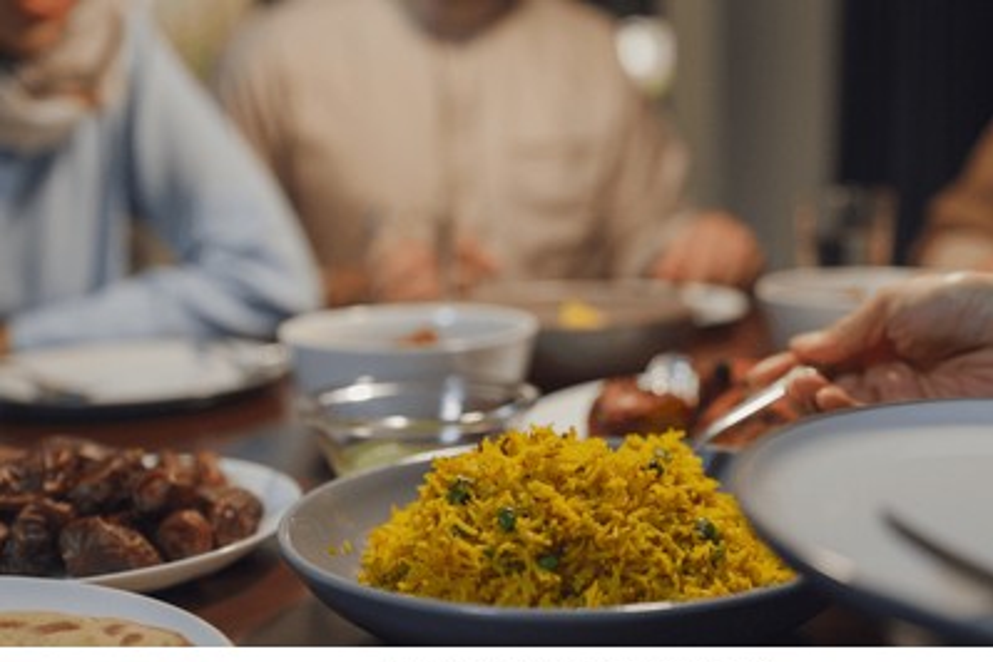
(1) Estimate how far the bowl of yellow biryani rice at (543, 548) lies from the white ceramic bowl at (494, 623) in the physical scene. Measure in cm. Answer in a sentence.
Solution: The vector from the white ceramic bowl at (494, 623) to the bowl of yellow biryani rice at (543, 548) has a length of 5.6 cm.
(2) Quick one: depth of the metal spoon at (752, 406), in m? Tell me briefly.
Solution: The metal spoon at (752, 406) sits 1.081 m from the camera.
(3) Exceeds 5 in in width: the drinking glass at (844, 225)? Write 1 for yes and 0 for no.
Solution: 0
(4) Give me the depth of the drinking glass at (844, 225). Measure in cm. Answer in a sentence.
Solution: Seen from the camera, the drinking glass at (844, 225) lies at a depth of 170.2 cm.
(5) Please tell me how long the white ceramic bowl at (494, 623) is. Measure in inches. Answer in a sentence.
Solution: Based on the photo, the length of the white ceramic bowl at (494, 623) is estimated at 9.1 in.
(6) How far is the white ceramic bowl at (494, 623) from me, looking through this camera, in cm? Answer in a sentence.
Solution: The white ceramic bowl at (494, 623) has a depth from the camera of 84.3 cm.
